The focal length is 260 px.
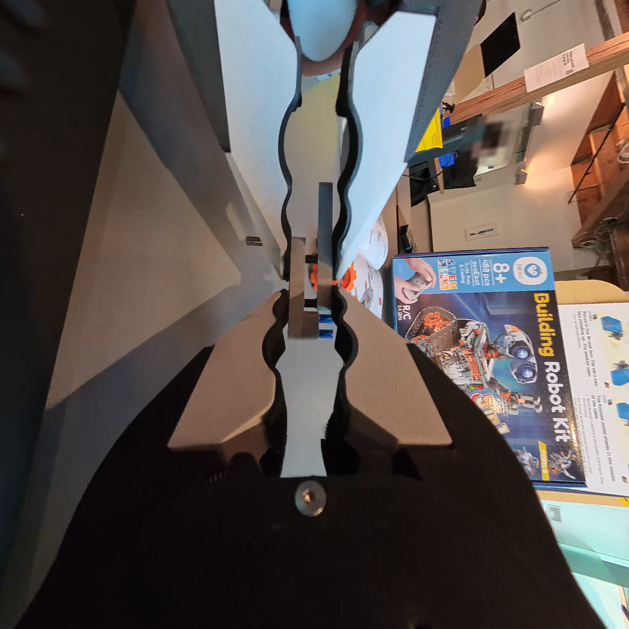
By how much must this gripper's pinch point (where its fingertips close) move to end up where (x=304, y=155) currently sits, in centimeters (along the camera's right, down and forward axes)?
(-0.8, -13.3, 9.0)

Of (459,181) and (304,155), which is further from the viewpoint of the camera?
(459,181)

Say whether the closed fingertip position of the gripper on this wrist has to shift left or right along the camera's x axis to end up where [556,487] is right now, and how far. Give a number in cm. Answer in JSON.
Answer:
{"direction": "right", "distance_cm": 31.1}

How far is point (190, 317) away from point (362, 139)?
0.358 feet

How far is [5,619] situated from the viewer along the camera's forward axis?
7.3cm

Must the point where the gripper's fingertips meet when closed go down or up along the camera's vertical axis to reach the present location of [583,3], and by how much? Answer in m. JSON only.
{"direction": "up", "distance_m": 4.932}

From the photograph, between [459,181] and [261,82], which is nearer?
[261,82]

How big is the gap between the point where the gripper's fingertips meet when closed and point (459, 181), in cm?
320.1

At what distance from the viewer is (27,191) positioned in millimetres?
71

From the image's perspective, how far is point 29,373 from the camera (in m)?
0.07

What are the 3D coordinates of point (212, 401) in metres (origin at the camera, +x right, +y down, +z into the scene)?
(-0.028, 0.024, 0.074)

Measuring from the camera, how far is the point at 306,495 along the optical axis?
0.172ft

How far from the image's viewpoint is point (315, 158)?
0.862 ft

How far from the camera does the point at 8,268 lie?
2.61 inches

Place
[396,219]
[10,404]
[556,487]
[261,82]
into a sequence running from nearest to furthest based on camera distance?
[10,404] → [261,82] → [556,487] → [396,219]

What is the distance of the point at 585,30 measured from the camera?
4148mm

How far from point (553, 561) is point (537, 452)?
0.41m

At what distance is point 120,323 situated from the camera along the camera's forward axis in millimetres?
104

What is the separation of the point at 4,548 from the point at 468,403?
125 millimetres

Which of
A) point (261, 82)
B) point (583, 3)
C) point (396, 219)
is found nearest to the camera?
point (261, 82)

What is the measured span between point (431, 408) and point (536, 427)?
0.40 metres

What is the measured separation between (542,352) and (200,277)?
44.2cm

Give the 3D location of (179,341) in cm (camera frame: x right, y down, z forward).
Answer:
(-6.4, 1.3, 12.4)

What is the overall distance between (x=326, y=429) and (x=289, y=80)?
233 millimetres

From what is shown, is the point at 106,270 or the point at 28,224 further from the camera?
the point at 106,270

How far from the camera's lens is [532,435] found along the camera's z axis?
34.8 cm

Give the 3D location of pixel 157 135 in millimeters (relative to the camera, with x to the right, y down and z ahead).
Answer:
(-74, -84, 123)
